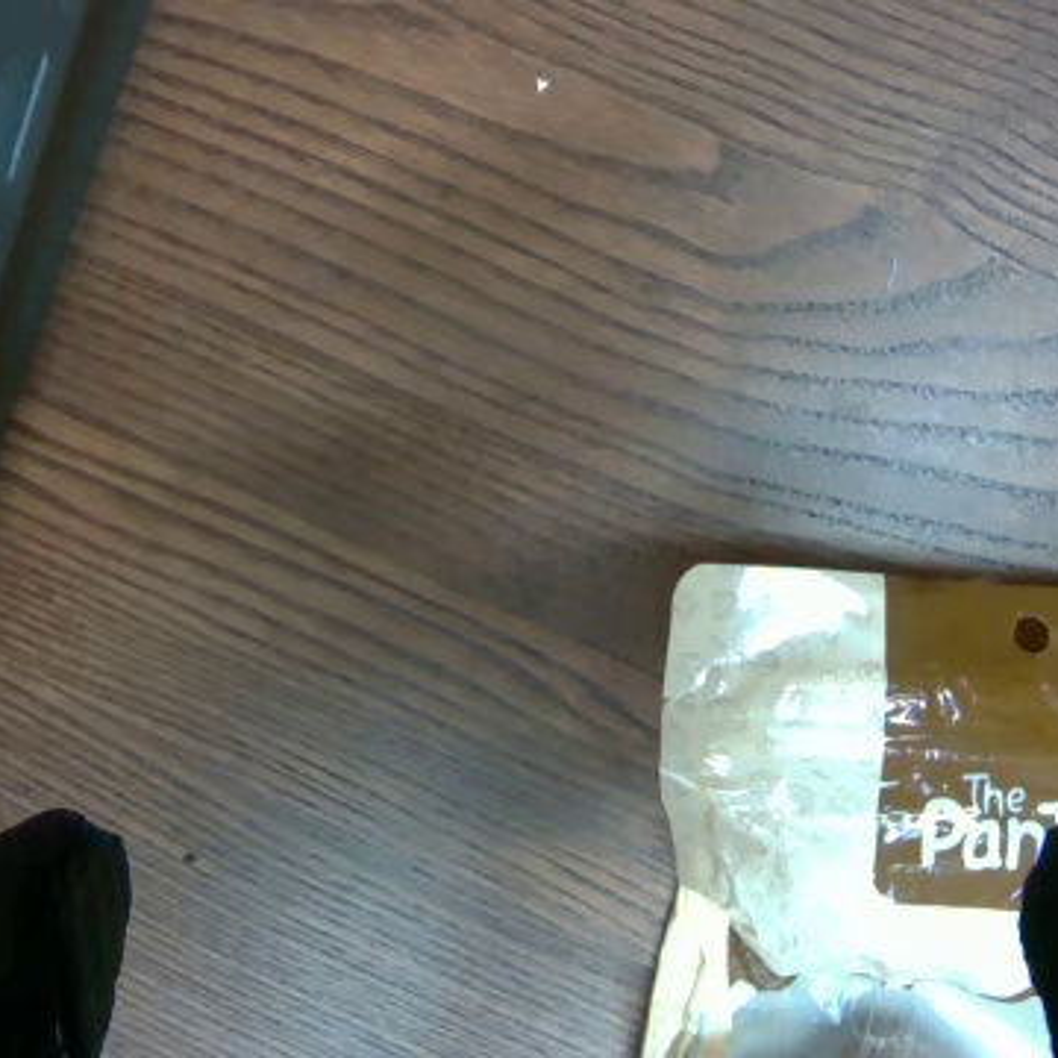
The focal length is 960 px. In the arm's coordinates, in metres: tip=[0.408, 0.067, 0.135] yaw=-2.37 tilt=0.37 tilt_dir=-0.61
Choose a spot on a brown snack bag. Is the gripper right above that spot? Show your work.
Brown snack bag: at (983, 780)
Going straight down, the gripper lands at: (599, 614)
Gap right in the image ≈ 0.078 m
Gap up in the image ≈ -0.024 m
Image right, in the arm's axes = (cos(yaw), sin(yaw)) = (cos(-2.37), sin(-2.37)) = (-0.717, -0.697)
Image up, in the arm's axes = (-sin(yaw), cos(yaw)) = (0.697, -0.717)
Move = gap right * image right + gap up * image up = 0.078 * (-0.717, -0.697) + (-0.024) * (0.697, -0.717) = (-0.073, -0.037) m
Goal = tip + move = (0.408, 0.067) + (-0.073, -0.037) = (0.335, 0.030) m
Distance to move = sqrt((-0.073)^2 + (-0.037)^2) = 0.082 m
Lined up (within 0.02 m)? 0.082 >= 0.02, so no
